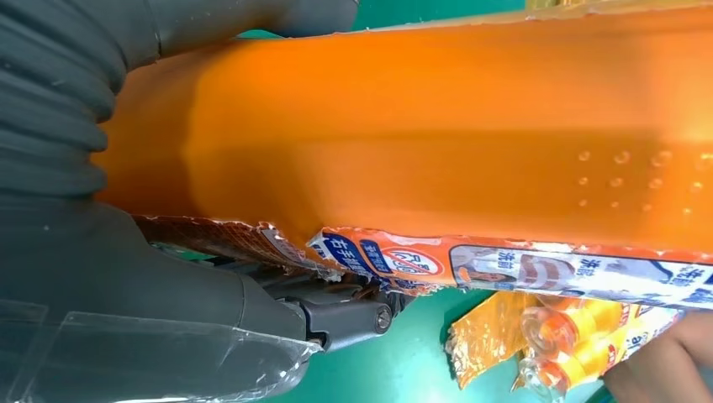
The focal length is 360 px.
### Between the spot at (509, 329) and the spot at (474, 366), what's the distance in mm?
They're about 59 mm apart.

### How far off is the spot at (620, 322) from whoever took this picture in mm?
That's 391 mm.

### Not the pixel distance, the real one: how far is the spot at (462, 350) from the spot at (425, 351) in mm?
About 48 mm.

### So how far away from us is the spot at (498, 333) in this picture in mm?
Around 413 mm.

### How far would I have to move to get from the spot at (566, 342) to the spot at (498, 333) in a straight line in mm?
Straight line: 68 mm.

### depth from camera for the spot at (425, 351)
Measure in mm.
The spot at (425, 351) sits about 377 mm away.

